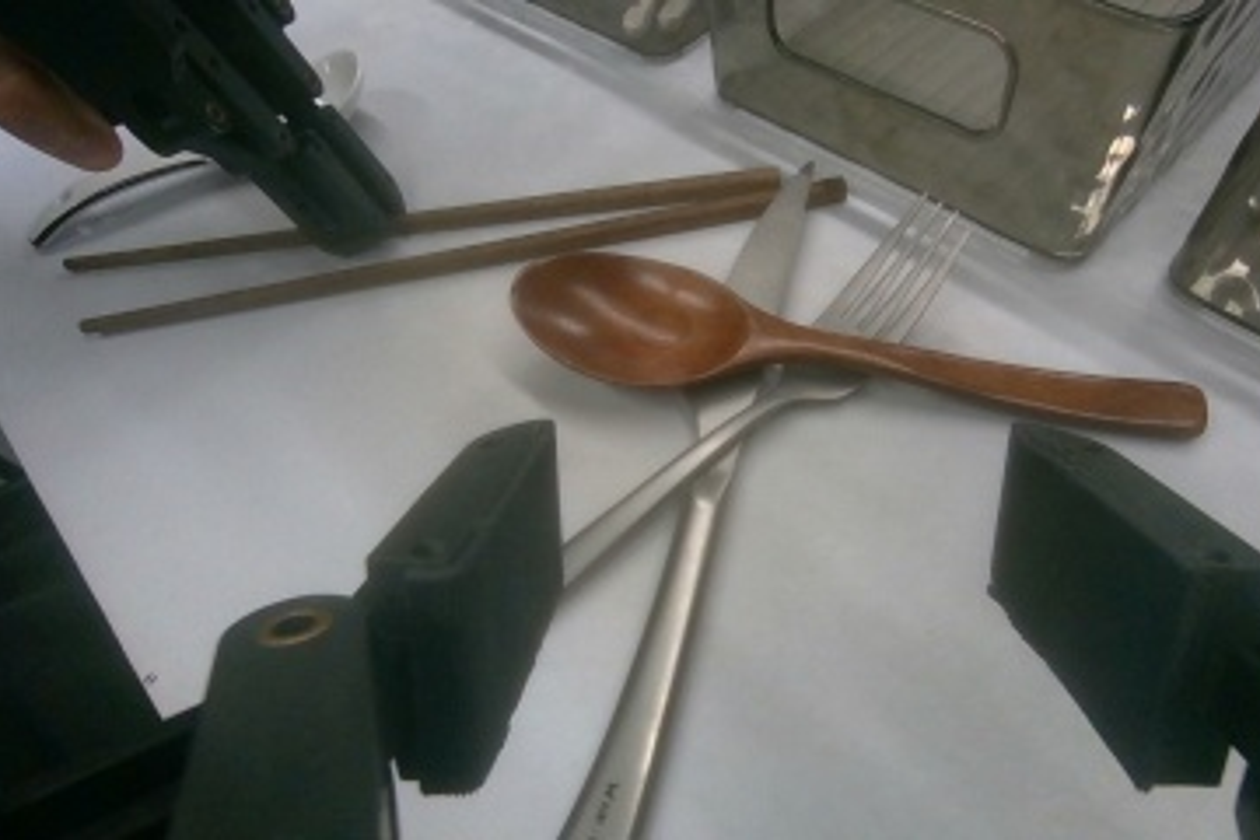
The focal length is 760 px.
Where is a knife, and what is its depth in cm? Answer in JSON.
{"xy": [778, 222], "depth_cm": 24.7}
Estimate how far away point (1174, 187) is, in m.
0.244
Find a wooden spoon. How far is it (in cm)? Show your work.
Pixel: (631, 320)
Opposite edges: (511, 306), (1202, 392)
Size in pixels = √((1202 − 511)² + (392 − 306)²) = 696 px
True size ≈ 18.3 cm
Distance = focal length × true size / size in pixels = 760 × 18.3 / 696 = 20.0 cm
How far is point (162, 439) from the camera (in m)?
0.221
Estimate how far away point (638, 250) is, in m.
0.250
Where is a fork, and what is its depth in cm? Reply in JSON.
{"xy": [876, 306], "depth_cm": 22.6}
